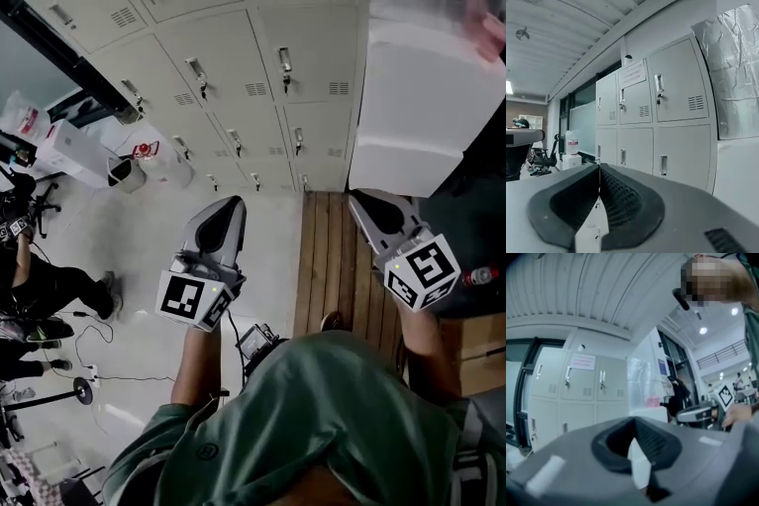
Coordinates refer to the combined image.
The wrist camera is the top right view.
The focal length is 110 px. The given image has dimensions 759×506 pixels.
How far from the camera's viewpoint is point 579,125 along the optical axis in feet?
8.90

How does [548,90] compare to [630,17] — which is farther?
[548,90]

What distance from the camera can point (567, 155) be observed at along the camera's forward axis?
181.7 cm

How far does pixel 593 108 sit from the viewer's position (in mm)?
2330

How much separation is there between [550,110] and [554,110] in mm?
375

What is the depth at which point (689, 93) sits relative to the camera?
1.759 feet

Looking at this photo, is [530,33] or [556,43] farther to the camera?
[556,43]

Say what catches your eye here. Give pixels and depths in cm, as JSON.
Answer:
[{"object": "lockers", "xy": [659, 112], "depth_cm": 63.8}]

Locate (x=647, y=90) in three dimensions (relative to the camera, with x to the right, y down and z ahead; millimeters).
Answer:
(97, -219, 679)

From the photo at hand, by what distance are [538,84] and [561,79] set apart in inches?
38.50

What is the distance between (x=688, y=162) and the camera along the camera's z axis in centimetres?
54.2

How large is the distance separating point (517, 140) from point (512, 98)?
5.04 metres

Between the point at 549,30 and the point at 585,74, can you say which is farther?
the point at 585,74

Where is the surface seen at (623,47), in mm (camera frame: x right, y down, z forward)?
(-80, -1100, 1342)

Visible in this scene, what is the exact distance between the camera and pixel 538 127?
351.8cm

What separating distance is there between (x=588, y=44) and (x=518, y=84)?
3069mm

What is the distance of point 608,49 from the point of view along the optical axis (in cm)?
153.4

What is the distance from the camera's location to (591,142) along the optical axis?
91.26 inches
